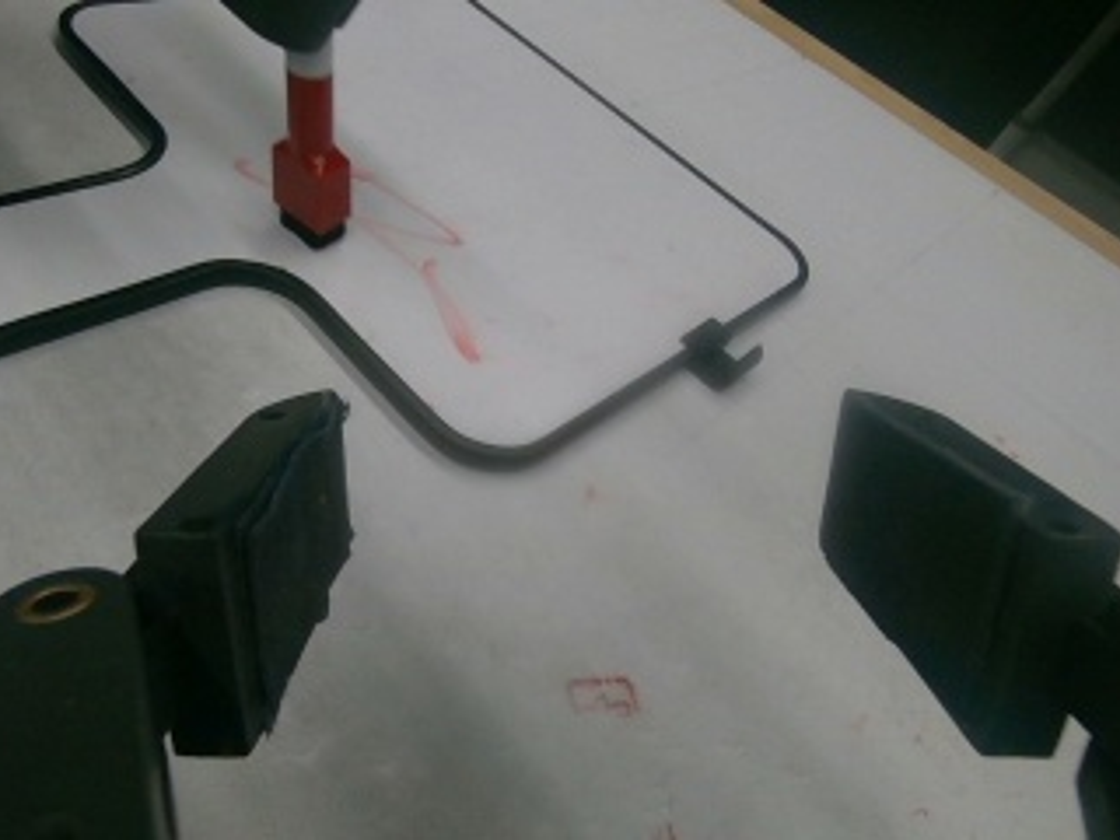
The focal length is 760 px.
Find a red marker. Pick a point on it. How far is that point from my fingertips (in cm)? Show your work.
Where the fingertips would meet: at (587, 463), depth ≈ 11.2 cm
Red marker: at (309, 183), depth ≈ 17.6 cm
Forward = object depth - fingertip depth = 17.6 - 11.2 = 6.4 cm
Right of the fingertips ≈ -5.9 cm
Down from the fingertips ≈ -6.1 cm
Distance = √(forward² + right² + down²) = √(6.4² + (-5.9)² + (-6.1)²) = 10.6 cm
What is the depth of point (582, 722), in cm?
13.9
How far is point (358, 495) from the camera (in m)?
0.15
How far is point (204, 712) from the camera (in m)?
0.07
